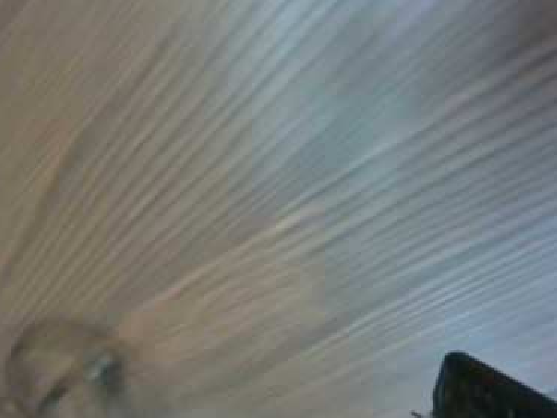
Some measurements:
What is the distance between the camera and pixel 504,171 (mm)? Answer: 251 mm
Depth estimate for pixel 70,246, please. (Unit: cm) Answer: 35.1 cm
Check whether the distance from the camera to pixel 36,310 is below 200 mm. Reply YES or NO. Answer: NO
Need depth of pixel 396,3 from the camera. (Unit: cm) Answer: 23.1 cm
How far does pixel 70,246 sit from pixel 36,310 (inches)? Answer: 3.4 in
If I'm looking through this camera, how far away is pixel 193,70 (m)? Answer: 0.269 m
